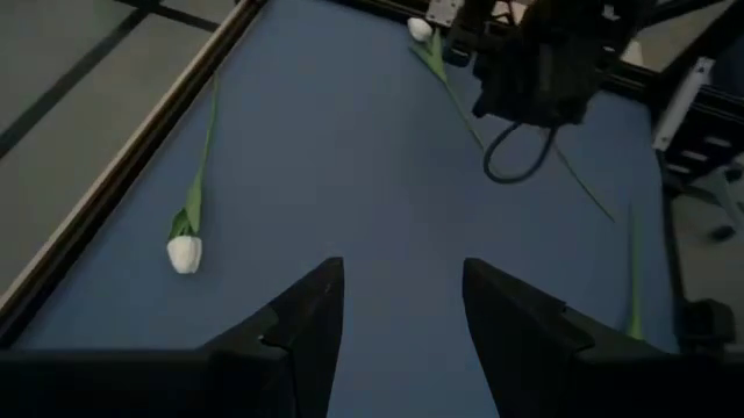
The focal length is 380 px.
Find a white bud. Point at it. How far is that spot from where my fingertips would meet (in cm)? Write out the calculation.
Where the fingertips would meet: pixel (409, 278), depth ~ 11.0 cm
White bud: pixel (184, 245), depth ~ 40.9 cm
Forward = object depth - fingertip depth = 40.9 - 11.0 = 29.9 cm
Right of the fingertips ~ -21.8 cm
Down from the fingertips ~ 1.7 cm
Straight-line distance = sqrt(forward**2 + right**2 + down**2) = sqrt(29.9**2 + (-21.8)**2 + 1.7**2) = 37.0 cm
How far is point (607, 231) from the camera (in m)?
0.546
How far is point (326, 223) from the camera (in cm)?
48.2
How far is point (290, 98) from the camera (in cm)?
57.3
